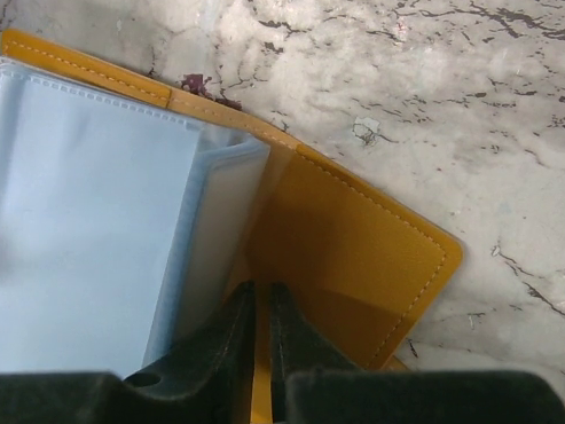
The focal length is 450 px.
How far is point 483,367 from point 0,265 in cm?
13.9

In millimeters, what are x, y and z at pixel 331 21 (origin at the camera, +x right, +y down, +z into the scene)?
(14, -54, 130)

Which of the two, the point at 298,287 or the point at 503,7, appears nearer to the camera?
the point at 503,7

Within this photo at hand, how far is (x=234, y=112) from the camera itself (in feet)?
0.485

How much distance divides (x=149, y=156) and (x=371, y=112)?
0.063 metres

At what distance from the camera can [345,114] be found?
0.133 m

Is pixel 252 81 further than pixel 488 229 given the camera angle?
Yes

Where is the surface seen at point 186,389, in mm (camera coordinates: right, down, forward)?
(-15, 27, 68)

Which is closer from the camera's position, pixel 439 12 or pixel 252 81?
pixel 439 12

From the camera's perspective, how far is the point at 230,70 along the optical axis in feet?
0.484

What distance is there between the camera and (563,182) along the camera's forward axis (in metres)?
0.111

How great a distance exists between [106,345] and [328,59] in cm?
10.1

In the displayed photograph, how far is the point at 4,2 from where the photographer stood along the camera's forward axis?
0.621 ft

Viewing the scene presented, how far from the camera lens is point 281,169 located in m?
0.143

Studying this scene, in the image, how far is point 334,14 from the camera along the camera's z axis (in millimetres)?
130

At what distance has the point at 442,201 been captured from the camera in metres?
0.125

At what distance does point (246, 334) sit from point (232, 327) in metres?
0.020
